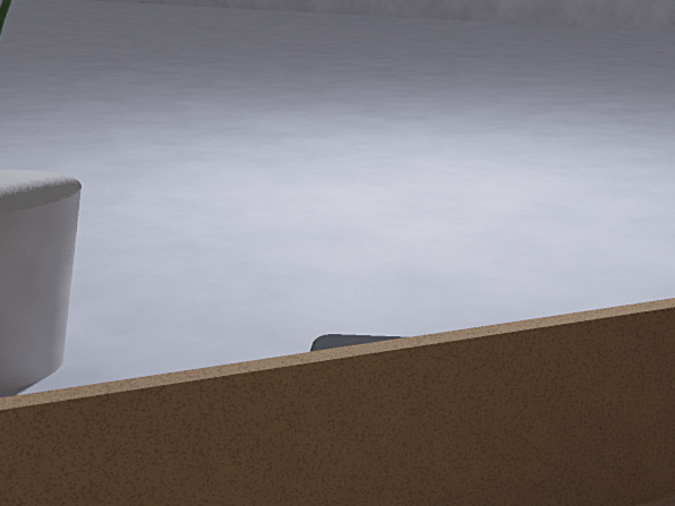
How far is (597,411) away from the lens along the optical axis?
327 millimetres

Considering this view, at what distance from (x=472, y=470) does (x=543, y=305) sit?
25.3 centimetres

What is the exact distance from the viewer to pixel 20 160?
0.939 meters

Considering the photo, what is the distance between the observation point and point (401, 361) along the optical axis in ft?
0.961

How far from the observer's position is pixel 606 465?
0.335 meters

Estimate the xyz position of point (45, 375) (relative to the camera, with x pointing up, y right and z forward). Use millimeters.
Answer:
(-56, -133, 455)

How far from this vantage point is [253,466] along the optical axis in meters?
0.283

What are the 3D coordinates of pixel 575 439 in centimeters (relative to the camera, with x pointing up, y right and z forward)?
(-6.1, 7.8, 32.7)

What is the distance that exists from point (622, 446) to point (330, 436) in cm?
10.9

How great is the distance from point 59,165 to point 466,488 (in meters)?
0.686

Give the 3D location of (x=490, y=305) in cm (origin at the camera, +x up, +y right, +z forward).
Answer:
(-2.9, 8.5, 55.3)

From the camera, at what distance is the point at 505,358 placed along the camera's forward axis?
307 mm

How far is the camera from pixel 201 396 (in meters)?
0.271

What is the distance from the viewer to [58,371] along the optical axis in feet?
1.515

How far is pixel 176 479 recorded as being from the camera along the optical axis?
0.903 ft

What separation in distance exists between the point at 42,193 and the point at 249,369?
0.205 meters
